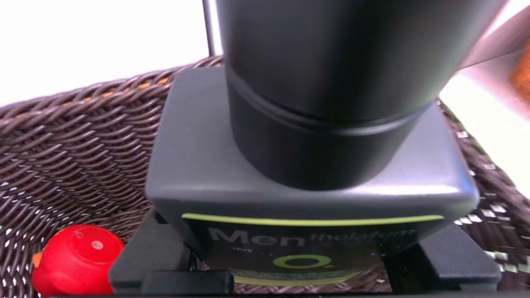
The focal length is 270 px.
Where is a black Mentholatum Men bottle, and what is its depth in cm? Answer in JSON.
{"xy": [308, 175], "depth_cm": 6.4}
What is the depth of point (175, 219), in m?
0.08
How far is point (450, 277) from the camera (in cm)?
8.4
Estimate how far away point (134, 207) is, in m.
0.21
